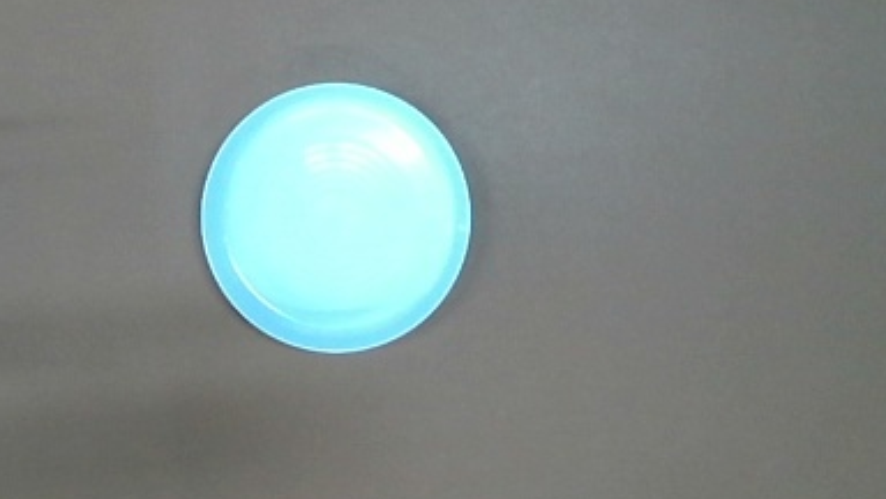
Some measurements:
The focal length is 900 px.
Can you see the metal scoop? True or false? False.
